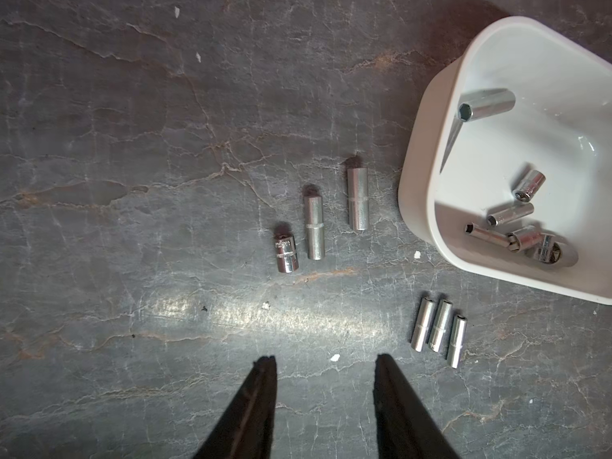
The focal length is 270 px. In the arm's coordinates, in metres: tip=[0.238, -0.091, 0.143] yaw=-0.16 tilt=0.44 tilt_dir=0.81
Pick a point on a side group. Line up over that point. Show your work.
Side group: pixel (314, 225)
Where the gripper would land: (283, 262)
Error right in the image ≈ 0.025 m
Error up in the image ≈ 0.027 m
Image right, in the arm's axes = (cos(yaw), sin(yaw)) = (cos(-0.16), sin(-0.16)) = (0.987, -0.159)
Image up, in the arm's axes = (-sin(yaw), cos(yaw)) = (0.159, 0.987)
Move = error right × image right + error up × image up = 0.025 × (0.987, -0.159) + 0.027 × (0.159, 0.987) = (0.029, 0.023) m
Goal = tip + move = (0.238, -0.091) + (0.029, 0.023) = (0.267, -0.068) m
Distance to move = √(0.029² + 0.023²) = 0.037 m
Lined up before the move (within 0.02 m)? 0.037 ≥ 0.02, so no
